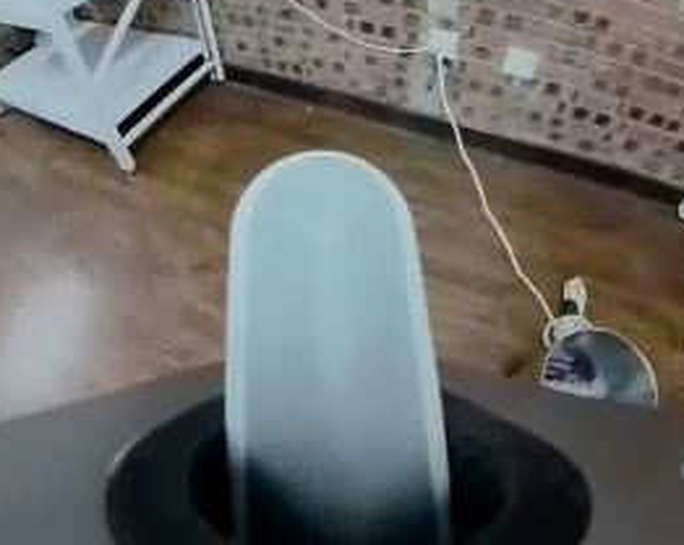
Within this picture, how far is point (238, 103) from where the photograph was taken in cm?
142.7

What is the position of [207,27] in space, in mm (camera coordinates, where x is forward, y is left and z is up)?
(1249, 521, 907)

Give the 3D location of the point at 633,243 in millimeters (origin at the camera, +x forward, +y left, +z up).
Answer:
(1121, -928, 44)

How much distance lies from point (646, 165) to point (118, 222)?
173.4 centimetres

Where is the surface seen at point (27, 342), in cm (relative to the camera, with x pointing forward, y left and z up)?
(95.6, 85.7, -24.4)

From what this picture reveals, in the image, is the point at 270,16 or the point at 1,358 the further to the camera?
the point at 270,16

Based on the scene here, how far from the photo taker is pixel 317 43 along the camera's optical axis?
46.76 inches

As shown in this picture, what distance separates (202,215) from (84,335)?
18.94 inches

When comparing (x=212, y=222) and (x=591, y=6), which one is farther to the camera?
(x=212, y=222)

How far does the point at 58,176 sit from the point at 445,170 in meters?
1.390

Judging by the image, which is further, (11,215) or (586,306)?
(11,215)

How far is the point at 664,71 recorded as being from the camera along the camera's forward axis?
82.6 centimetres

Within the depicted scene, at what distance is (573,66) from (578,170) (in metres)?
0.404

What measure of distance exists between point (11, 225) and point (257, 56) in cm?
109.8

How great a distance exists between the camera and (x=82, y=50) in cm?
133.0

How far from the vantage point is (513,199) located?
1205mm

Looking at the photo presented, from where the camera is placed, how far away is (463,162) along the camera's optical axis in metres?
1.279

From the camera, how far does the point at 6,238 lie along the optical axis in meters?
1.104

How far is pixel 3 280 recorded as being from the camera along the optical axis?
3.401ft

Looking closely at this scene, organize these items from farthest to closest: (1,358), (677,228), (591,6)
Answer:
1. (677,228)
2. (1,358)
3. (591,6)

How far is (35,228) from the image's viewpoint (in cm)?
112.7

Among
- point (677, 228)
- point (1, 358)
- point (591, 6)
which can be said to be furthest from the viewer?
point (677, 228)

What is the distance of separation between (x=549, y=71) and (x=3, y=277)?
1789 millimetres
